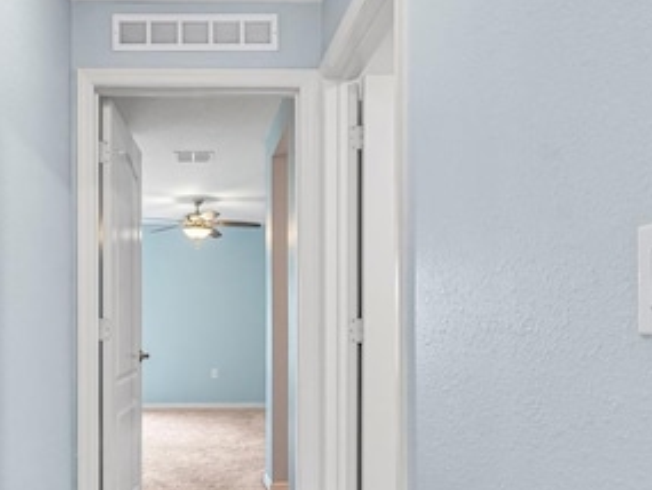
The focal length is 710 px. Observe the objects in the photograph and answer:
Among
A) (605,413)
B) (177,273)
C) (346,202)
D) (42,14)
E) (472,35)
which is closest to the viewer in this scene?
(605,413)

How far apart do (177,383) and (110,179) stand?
21.9ft

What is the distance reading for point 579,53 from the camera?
1000 mm

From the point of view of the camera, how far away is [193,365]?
9165mm

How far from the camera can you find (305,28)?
2872 mm

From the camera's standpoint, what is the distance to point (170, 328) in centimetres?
914

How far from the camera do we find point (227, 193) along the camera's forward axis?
23.0 ft

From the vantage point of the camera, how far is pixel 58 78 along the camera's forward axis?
8.11 ft

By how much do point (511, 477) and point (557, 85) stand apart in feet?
1.90

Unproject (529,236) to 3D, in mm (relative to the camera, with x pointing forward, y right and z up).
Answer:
(1118, 290, 6)

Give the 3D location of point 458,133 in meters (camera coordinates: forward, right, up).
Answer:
(1.43, 0.24, 0.20)

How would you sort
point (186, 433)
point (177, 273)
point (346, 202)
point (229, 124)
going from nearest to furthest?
1. point (346, 202)
2. point (229, 124)
3. point (186, 433)
4. point (177, 273)

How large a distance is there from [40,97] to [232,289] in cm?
725

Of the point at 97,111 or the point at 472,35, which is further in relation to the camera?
the point at 97,111

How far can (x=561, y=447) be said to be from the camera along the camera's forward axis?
39.2 inches

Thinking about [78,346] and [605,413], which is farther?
[78,346]

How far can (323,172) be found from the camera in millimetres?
2735

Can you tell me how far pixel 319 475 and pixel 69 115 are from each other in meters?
1.66

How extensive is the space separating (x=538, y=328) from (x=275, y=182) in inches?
134

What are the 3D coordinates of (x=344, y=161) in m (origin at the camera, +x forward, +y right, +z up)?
(2.72, 0.05, 0.30)

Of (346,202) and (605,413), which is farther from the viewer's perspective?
(346,202)

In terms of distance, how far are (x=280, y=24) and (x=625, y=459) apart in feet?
7.66

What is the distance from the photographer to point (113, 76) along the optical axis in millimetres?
2707
